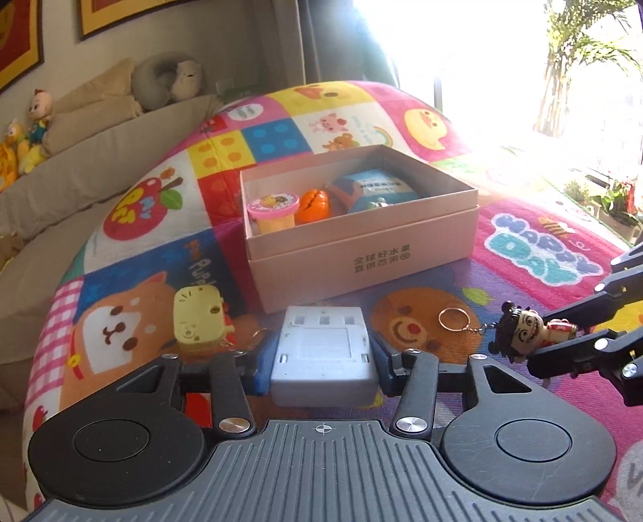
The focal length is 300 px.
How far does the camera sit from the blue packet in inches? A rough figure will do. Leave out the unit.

12

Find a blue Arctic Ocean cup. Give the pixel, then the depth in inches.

Not in view.

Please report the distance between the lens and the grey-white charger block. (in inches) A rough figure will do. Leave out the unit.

5

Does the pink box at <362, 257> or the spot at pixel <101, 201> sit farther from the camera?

spot at pixel <101, 201>

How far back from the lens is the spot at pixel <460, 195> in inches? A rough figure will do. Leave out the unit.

9

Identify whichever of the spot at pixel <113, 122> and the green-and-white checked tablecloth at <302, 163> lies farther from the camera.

No green-and-white checked tablecloth visible.

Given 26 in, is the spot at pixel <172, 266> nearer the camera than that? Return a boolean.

True

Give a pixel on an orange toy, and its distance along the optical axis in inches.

<314, 206>, 13 in

